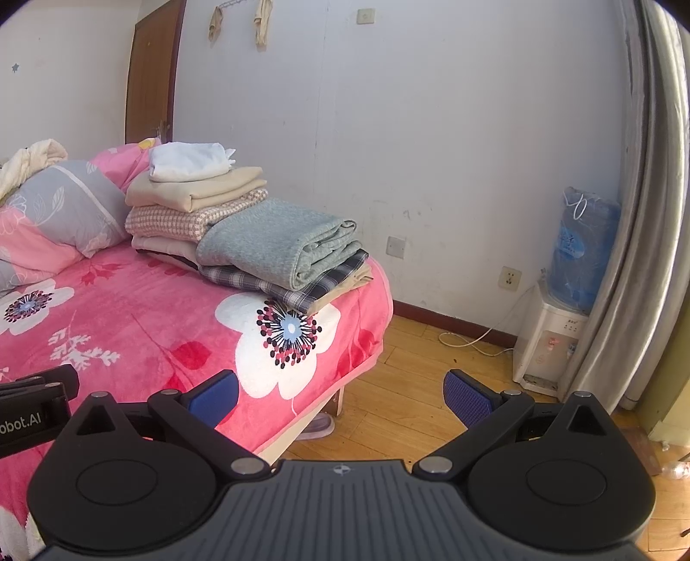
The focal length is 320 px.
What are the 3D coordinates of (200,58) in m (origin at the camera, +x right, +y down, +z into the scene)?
(-0.909, -1.533, 1.509)

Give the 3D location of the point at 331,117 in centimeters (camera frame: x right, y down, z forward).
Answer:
(-4.6, -82.5, 132.4)

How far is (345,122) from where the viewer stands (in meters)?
1.304

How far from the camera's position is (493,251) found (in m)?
1.225

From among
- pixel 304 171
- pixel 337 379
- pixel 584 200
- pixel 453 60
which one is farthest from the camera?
pixel 304 171

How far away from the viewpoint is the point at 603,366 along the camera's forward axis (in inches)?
30.69

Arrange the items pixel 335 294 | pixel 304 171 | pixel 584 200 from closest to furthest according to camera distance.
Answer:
pixel 335 294 → pixel 584 200 → pixel 304 171

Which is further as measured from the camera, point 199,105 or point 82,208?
point 199,105

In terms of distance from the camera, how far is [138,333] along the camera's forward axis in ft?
1.344

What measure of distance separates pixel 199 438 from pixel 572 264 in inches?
44.88

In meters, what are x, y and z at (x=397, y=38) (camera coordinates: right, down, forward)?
(0.242, -1.103, 1.038)

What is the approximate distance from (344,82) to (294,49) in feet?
1.197

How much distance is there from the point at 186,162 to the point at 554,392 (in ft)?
4.468

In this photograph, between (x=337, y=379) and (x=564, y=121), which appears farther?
(x=564, y=121)

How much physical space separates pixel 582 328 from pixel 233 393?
3.830 feet

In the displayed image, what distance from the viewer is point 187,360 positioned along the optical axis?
381 millimetres

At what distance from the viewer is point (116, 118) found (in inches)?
78.31

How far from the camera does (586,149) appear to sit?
87.8 centimetres

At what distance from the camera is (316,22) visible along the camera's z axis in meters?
1.143

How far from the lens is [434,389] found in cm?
110.0

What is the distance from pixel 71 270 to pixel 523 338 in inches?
59.74

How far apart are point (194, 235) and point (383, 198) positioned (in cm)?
99.8
